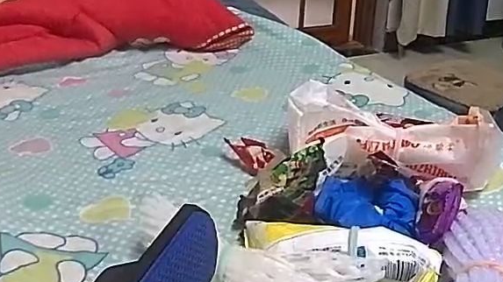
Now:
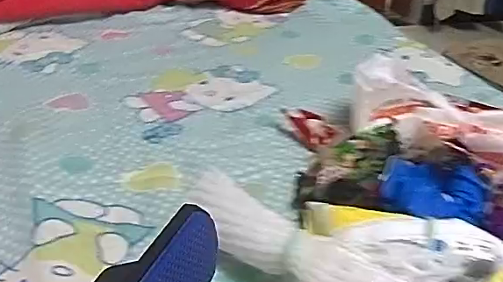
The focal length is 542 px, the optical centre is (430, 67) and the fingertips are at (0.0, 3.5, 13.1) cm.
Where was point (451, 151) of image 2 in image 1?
[380, 165]
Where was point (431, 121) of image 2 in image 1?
[362, 139]
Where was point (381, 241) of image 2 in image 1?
[306, 250]
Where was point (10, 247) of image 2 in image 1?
out of view
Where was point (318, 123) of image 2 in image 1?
[258, 150]
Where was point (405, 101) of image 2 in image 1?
[337, 122]
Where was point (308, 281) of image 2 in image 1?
out of view
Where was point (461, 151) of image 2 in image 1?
[389, 165]
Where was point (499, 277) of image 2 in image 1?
[426, 279]
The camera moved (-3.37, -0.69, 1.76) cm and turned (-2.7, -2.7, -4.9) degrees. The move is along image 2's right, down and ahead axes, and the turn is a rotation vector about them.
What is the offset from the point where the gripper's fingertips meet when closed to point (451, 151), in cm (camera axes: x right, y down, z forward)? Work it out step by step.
Match in image 1: (380, 165)
Lens distortion: small
Corrected for the turn = (380, 165) rotated by (2.7, 2.7, 4.9) degrees = (399, 135)
Disparity in x = 399 - 451 = -52 px
Pixels from centre = 399 - 430 = -31 px
Depth = (focal length · move right - pixels from centre · move ahead) / disparity = (542 · (-3.37) - (-31) · 1.76) / (-52) = (-1826.54 - (-54.56)) / (-52) = -1771.98 / (-52) = 34.1 cm
Right of the camera = (x - centre x) · depth / focal length = (451 - 430) · 34.1 / 542 = 1.3 cm
Down from the camera = (y - centre y) · depth / focal length = (151 - 67) · 34.1 / 542 = 5.3 cm
Offset = (right, down, depth) - fingertips = (1.3, 5.3, 34.1) - (0.0, 3.5, 13.1) = (1.3, 1.8, 21.0) cm
Would the fingertips close on that exact spot? no
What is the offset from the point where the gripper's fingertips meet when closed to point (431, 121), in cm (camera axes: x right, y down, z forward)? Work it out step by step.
Match in image 1: (362, 139)
Lens distortion: small
Corrected for the turn = (362, 139) rotated by (2.7, 2.7, 4.9) degrees = (383, 108)
Disparity in x = 383 - 431 = -48 px
Pixels from centre = 383 - 430 = -47 px
Depth = (focal length · move right - pixels from centre · move ahead) / disparity = (542 · (-3.37) - (-47) · 1.76) / (-48) = (-1826.54 - (-82.72)) / (-48) = -1743.82 / (-48) = 36.3 cm
Right of the camera = (x - centre x) · depth / focal length = (431 - 430) · 36.3 / 542 = 0.1 cm
Down from the camera = (y - centre y) · depth / focal length = (121 - 67) · 36.3 / 542 = 3.6 cm
Offset = (right, down, depth) - fingertips = (0.1, 3.6, 36.3) - (0.0, 3.5, 13.1) = (0.1, 0.1, 23.2) cm
Would the fingertips close on that exact spot? no
